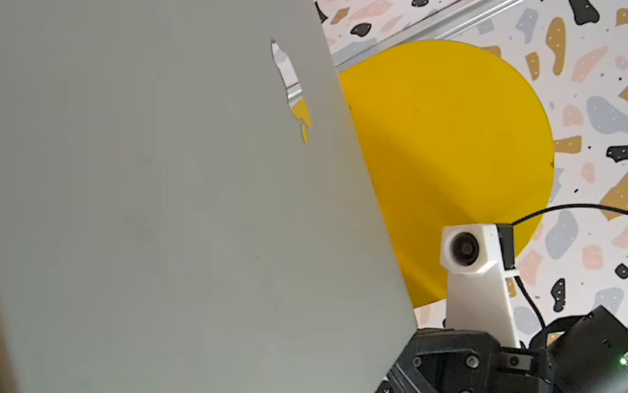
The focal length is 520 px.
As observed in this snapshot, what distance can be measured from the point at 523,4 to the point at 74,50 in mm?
781

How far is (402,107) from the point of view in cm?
44.2

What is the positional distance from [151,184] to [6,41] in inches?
1.04

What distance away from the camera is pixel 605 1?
73.4 cm

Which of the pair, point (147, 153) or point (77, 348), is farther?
point (147, 153)

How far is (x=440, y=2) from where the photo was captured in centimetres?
73.3

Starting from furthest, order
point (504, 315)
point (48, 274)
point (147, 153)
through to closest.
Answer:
point (504, 315) > point (147, 153) > point (48, 274)

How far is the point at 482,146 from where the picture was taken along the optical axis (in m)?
0.421

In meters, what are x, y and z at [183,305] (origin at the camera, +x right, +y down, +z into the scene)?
(-0.020, 0.016, 0.076)

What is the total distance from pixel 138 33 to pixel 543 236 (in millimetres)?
736

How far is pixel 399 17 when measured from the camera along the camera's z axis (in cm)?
73.4

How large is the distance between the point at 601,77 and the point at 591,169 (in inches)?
4.26

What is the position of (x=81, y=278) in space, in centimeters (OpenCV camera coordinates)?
(-2.7, 0.9, 5.8)

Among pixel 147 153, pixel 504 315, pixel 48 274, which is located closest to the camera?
pixel 48 274

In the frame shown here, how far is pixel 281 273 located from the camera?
0.122 meters

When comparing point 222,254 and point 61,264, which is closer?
point 61,264

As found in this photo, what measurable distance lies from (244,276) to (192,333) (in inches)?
1.02

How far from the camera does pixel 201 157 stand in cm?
10.1

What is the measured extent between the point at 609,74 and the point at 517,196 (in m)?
0.410

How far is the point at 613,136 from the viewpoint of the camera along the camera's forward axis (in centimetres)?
72.3

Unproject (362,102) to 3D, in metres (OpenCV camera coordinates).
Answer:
(0.037, -0.069, 0.452)

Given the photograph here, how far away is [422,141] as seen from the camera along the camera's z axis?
0.432 meters

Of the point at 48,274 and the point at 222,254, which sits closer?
the point at 48,274
